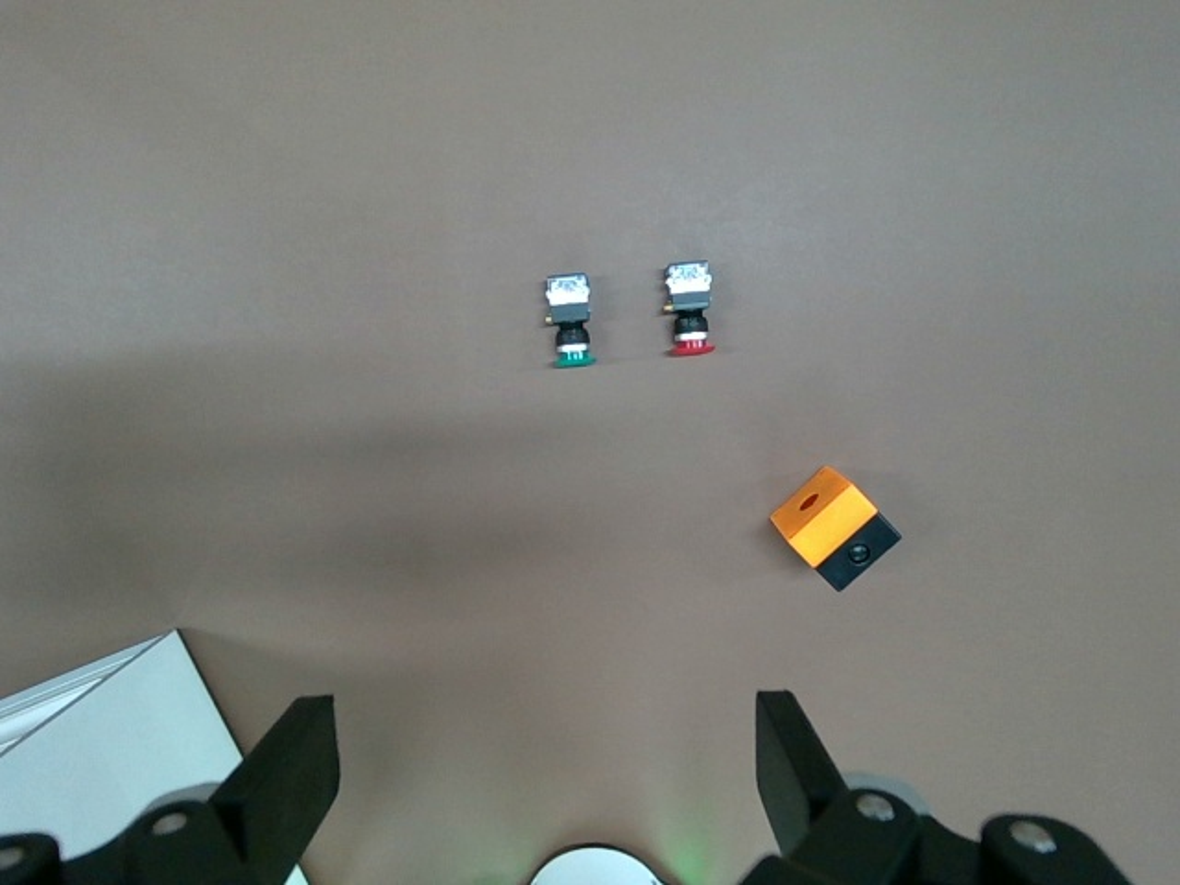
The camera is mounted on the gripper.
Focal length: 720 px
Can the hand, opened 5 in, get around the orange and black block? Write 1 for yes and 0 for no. 1
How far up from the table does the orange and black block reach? 3.1 in
